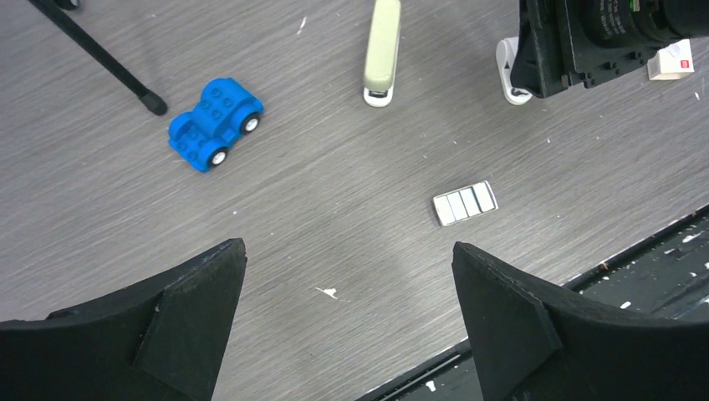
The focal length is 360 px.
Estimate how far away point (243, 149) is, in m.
0.381
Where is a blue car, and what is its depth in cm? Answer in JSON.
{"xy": [214, 124], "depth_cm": 34.9}
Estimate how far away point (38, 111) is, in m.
0.401
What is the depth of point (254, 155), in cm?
38.0
